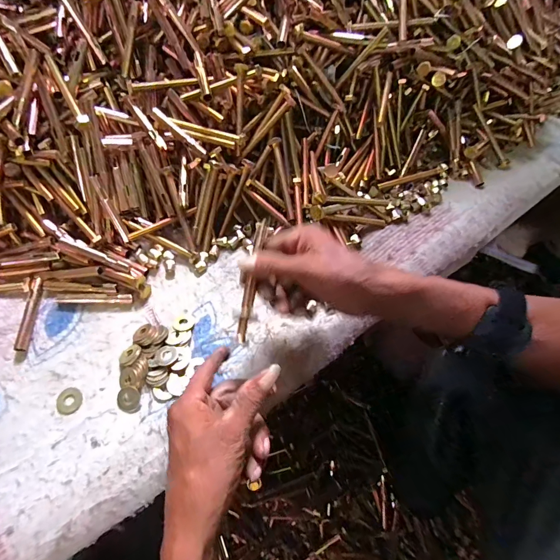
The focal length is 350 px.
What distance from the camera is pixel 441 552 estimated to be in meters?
0.682

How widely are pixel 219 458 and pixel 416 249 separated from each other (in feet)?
1.104

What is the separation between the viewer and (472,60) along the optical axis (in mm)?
485

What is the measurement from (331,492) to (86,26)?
78.0 cm

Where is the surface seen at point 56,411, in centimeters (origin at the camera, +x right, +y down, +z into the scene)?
(-22.7, 13.4, 35.7)

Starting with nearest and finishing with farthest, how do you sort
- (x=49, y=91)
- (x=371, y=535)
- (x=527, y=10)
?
(x=49, y=91) < (x=527, y=10) < (x=371, y=535)

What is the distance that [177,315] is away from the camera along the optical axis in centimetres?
41.3

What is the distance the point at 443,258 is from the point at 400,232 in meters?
0.063

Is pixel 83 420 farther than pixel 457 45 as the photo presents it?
No

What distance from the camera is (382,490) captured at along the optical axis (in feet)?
2.252

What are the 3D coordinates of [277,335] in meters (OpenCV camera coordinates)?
(-0.004, 0.062, 0.403)

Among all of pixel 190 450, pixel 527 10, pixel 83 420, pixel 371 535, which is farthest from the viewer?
pixel 371 535

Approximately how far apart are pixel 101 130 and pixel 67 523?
1.390ft

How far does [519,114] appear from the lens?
0.522 m

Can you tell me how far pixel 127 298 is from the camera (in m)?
0.411

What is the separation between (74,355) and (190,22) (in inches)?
16.92

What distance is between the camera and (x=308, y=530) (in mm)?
640

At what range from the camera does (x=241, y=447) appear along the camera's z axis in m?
0.272

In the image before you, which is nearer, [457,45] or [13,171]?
[13,171]

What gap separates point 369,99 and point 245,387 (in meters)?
0.419

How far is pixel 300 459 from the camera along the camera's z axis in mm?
640

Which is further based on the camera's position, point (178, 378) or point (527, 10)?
point (527, 10)

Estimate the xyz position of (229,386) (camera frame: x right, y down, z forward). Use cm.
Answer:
(-4.8, 10.0, 33.5)
